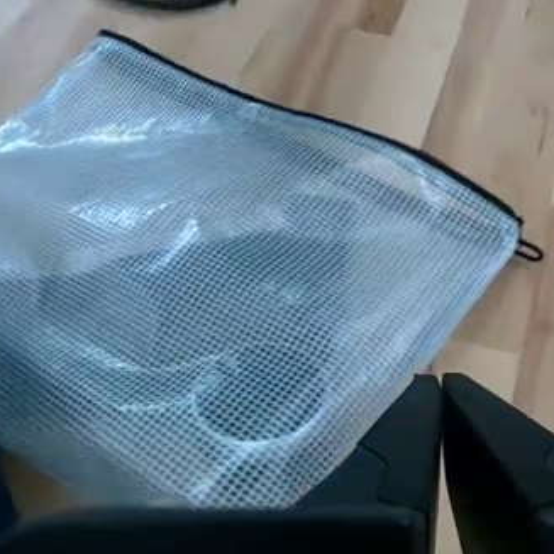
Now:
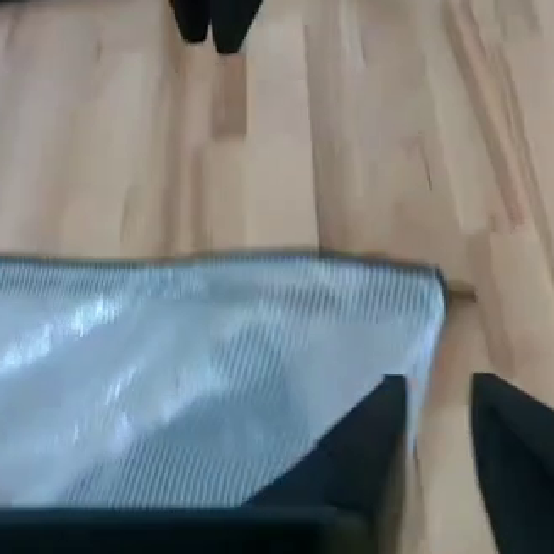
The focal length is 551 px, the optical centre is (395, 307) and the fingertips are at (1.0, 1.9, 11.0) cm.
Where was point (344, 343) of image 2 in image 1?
[412, 240]
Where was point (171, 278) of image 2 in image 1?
[280, 123]
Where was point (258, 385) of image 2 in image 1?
[323, 242]
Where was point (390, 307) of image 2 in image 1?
[467, 229]
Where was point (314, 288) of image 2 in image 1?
[407, 185]
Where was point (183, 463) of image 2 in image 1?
[234, 276]
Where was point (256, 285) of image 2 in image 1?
[357, 161]
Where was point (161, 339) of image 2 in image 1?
[251, 170]
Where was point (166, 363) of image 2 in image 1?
[248, 191]
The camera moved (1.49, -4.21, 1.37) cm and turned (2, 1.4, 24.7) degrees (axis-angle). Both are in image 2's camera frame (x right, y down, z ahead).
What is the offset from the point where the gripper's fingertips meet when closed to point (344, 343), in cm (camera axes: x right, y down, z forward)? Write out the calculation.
Same point in image 1: (412, 240)
Lens distortion: small
Without the rotation = (412, 240) rotated by (-2, -1.4, -24.7) degrees = (374, 261)
Shift in y = 261 - 343 = -82 px
Pixels from centre = 261 - 307 = -46 px
Depth = (focal length * move down - pixels from centre * move ahead) / shift = (551 * (-4.21) - (-46) * 1.37) / (-82) = (-2319.71 - (-63.02)) / (-82) = -2256.69 / (-82) = 27.5 cm
Right of the camera = (x - centre x) * depth / focal length = (344 - 395) * 27.5 / 551 = -2.5 cm
Down from the camera = (y - centre y) * depth / focal length = (343 - 307) * 27.5 / 551 = 1.8 cm
From the fingertips = (right, down, depth) - fingertips = (-2.5, 1.8, 27.5) - (1.0, 1.9, 11.0) = (-3.5, -0.1, 16.5) cm
If I closed now, would that point be between the fingertips? no
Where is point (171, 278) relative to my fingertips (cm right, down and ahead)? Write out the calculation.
Same point in image 1: (280, 123)
Lens distortion: small
Without the rotation = (280, 123) rotated by (-2, -1.4, -24.7) degrees = (205, 210)
Shift in y = 210 - 278 = -68 px
Pixels from centre = 210 - 307 = -97 px
Depth = (focal length * move down - pixels from centre * move ahead) / shift = (551 * (-4.21) - (-97) * 1.37) / (-68) = (-2319.71 - (-132.89)) / (-68) = -2186.82 / (-68) = 32.2 cm
Right of the camera = (x - centre x) * depth / focal length = (171 - 395) * 32.2 / 551 = -13.1 cm
Down from the camera = (y - centre y) * depth / focal length = (278 - 307) * 32.2 / 551 = -1.7 cm
From the fingertips = (right, down, depth) - fingertips = (-13.1, -1.7, 32.2) - (1.0, 1.9, 11.0) = (-14.1, -3.6, 21.2) cm
If I closed now, would that point be between the fingertips? no
